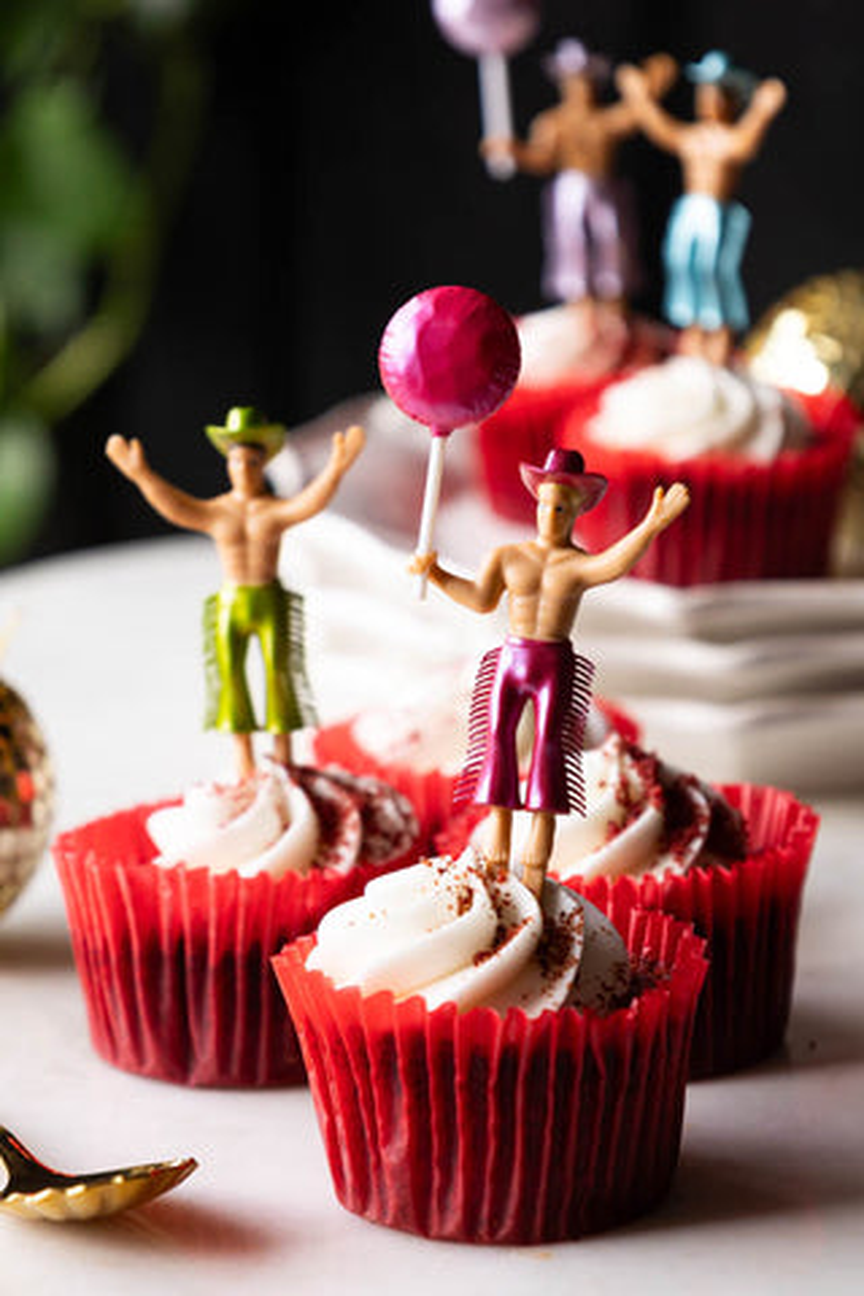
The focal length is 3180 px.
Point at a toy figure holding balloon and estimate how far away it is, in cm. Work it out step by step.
Location: (533, 576)
Edges: (463, 290), (538, 889)
Size in pixels = √((538 − 463)² + (889 − 290)²) = 604 px
Real size ≈ 9.6 cm
Depth = focal length × real size / size in pixels = 3180 × 9.6 / 604 = 50.5 cm
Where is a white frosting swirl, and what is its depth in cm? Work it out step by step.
Location: (473, 940)
Edges: (319, 927), (627, 957)
Size in pixels = √((627 − 319)² + (957 − 927)²) = 309 px
Real size ≈ 4.9 cm
Depth = focal length × real size / size in pixels = 3180 × 4.9 / 309 = 50.4 cm
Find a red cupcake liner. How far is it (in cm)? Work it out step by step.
Location: (500, 1102)
Edges: (317, 1108), (684, 1086)
Size in pixels = √((684 − 317)² + (1108 − 1086)²) = 368 px
Real size ≈ 5.8 cm
Depth = focal length × real size / size in pixels = 3180 × 5.8 / 368 = 50.1 cm
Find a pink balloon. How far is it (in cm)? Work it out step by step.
Location: (449, 357)
Edges: (409, 414), (490, 298)
Size in pixels = √((490 − 409)² + (414 − 298)²) = 141 px
Real size ≈ 2.2 cm
Depth = focal length × real size / size in pixels = 3180 × 2.2 / 141 = 49.6 cm
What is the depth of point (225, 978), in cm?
56.5
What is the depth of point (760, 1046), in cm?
57.3
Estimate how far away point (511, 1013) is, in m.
0.489
